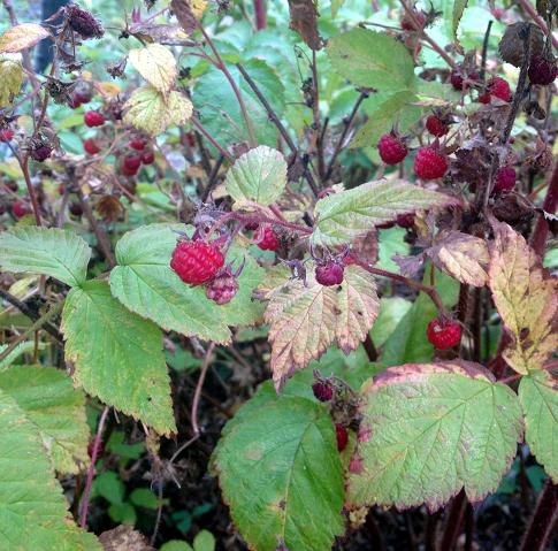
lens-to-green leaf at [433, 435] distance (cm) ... 35.4
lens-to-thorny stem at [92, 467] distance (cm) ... 42.6
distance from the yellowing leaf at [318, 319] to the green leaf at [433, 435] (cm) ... 6.1
